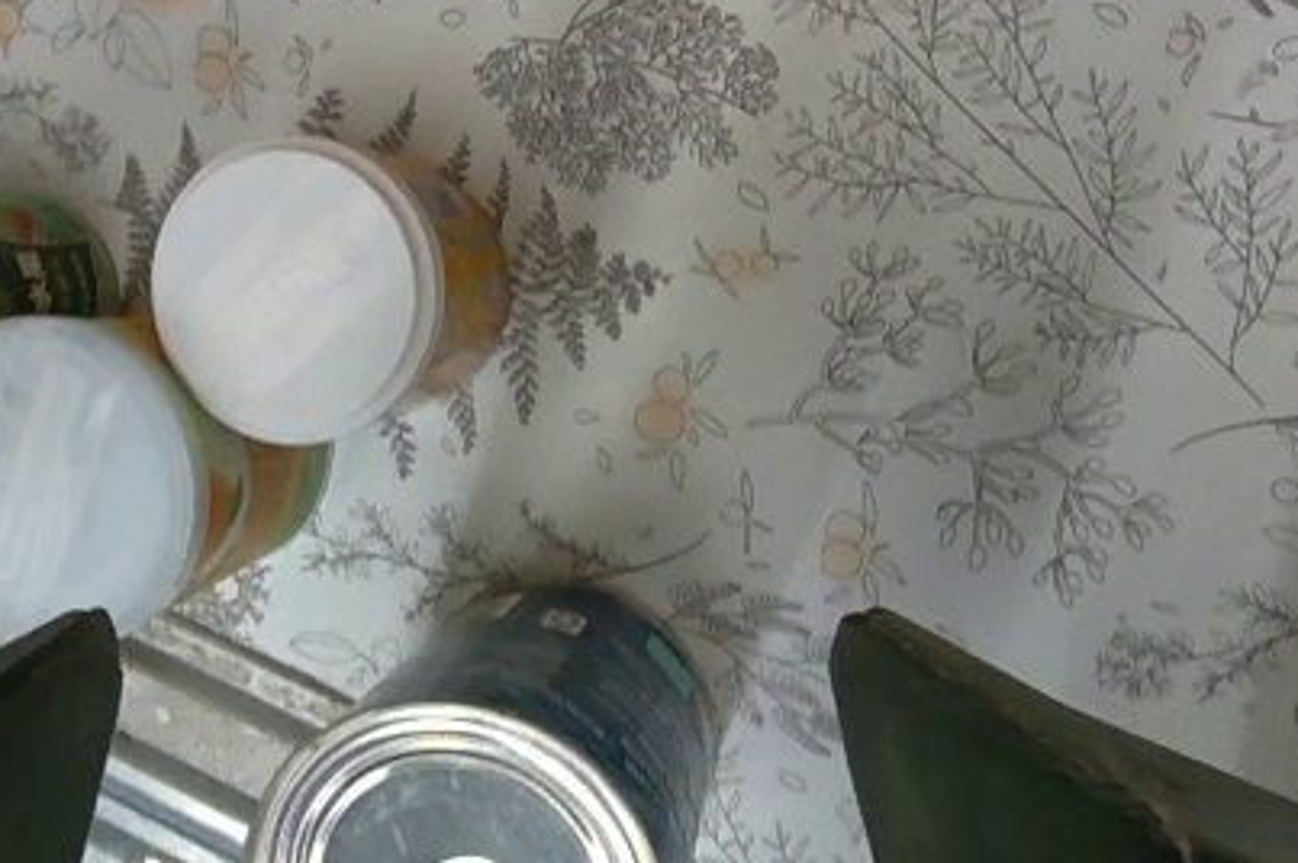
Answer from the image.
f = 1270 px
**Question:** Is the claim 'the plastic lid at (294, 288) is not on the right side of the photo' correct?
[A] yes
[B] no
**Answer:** A

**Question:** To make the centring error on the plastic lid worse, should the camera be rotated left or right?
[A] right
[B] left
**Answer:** A

